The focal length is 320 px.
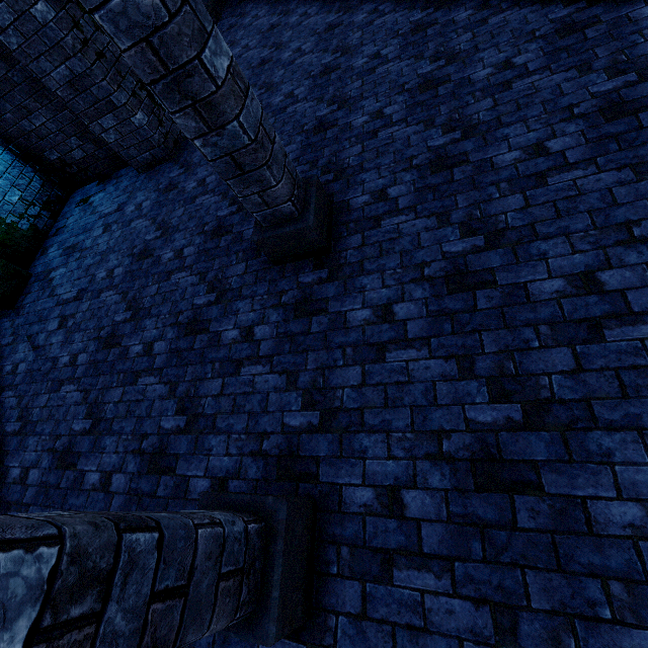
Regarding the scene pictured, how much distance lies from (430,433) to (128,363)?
3.70m

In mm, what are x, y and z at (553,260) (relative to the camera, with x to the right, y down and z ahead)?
(1803, -497, 2547)

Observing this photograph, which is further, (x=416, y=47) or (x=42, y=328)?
(x=42, y=328)

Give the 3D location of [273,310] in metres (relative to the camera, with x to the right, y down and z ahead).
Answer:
(-0.54, -0.15, 3.50)

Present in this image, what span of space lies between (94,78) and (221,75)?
15.1 ft

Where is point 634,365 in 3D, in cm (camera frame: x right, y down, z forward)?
(197, 26, 206)

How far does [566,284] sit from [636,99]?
1.98 meters

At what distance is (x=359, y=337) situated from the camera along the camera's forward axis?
9.63 ft

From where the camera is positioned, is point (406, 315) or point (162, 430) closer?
point (406, 315)

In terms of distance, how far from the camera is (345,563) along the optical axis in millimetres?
2213

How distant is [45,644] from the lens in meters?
0.96

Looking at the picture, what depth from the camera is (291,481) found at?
2611 mm

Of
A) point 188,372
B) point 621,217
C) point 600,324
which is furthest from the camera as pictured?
point 188,372

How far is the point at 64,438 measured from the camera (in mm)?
3957

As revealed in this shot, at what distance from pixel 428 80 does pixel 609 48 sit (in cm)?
181

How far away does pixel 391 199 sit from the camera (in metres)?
3.52

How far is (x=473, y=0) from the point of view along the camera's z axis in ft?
15.0

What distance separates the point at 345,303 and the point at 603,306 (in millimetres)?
1966

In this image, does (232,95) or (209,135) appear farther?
(209,135)

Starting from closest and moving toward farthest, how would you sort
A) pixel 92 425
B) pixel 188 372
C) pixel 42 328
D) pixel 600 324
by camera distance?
pixel 600 324, pixel 188 372, pixel 92 425, pixel 42 328

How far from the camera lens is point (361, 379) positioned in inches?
108

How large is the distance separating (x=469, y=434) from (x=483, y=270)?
136cm

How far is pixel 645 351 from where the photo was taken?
2.06 meters
